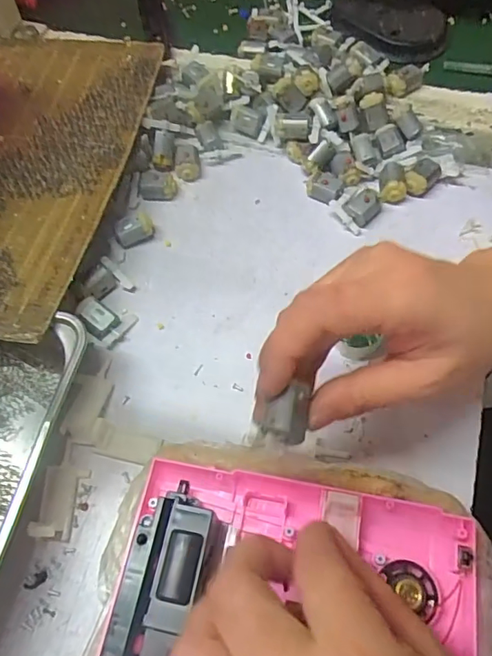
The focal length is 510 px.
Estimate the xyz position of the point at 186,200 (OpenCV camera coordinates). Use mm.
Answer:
(-47, -102, 408)

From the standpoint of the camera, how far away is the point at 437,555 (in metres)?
0.243

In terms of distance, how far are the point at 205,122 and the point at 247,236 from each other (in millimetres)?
111

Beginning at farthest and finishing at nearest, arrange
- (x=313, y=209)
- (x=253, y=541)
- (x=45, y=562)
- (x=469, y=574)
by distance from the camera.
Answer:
(x=313, y=209) > (x=45, y=562) > (x=469, y=574) > (x=253, y=541)

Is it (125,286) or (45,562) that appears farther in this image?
(125,286)

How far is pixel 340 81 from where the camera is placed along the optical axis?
42.3 cm

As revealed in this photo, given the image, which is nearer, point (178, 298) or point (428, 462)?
point (428, 462)

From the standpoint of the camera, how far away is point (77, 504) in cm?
30.0

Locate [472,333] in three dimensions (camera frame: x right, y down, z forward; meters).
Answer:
(0.093, 0.002, 0.211)

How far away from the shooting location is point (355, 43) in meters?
0.461

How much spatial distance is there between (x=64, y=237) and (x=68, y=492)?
16.3 cm

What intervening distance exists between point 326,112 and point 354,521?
32.1cm

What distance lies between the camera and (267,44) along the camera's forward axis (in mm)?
474

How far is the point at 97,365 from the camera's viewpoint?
1.126ft

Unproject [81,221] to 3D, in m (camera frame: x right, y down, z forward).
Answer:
(-0.112, -0.072, 0.348)

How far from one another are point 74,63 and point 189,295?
0.779 feet

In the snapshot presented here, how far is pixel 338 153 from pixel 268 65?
0.104 meters

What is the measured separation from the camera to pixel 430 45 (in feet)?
1.559

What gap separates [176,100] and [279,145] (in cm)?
9.3

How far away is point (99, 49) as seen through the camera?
44.4 centimetres

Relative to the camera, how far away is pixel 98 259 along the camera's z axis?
36.9 centimetres

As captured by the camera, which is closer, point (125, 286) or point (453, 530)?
point (453, 530)

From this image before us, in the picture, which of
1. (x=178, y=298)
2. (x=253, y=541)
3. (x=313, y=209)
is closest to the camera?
(x=253, y=541)
